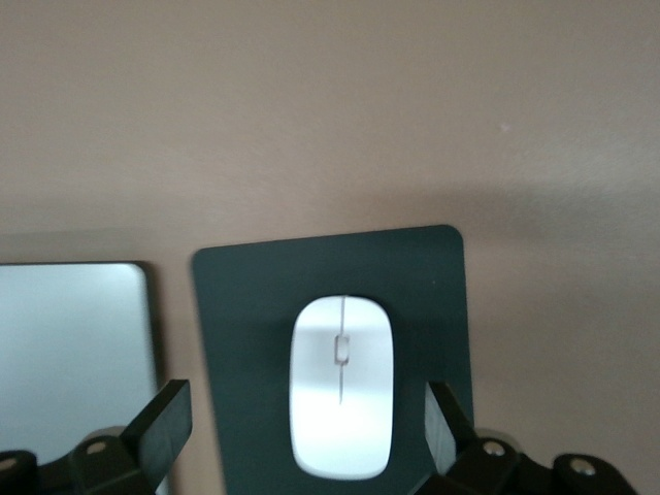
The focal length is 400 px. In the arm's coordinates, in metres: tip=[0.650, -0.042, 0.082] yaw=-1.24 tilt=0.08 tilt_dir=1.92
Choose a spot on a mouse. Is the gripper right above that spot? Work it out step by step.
Mouse: pixel (340, 385)
Spot straight below the gripper: (324, 349)
Error right in the image ≈ 0.009 m
Error up in the image ≈ -0.021 m
Image right, in the arm's axes = (cos(yaw), sin(yaw)) = (cos(-1.24), sin(-1.24)) = (0.325, -0.946)
Image up, in the arm's axes = (-sin(yaw), cos(yaw)) = (0.946, 0.325)
Move = error right * image right + error up * image up = 0.009 * (0.325, -0.946) + (-0.021) * (0.946, 0.325) = (-0.017, -0.015) m
Goal = tip + move = (0.650, -0.042) + (-0.017, -0.015) = (0.633, -0.057) m
Length of the move = sqrt((-0.017)^2 + (-0.015)^2) = 0.023 m
Lined up (within 0.02 m)? 0.023 >= 0.02, so no
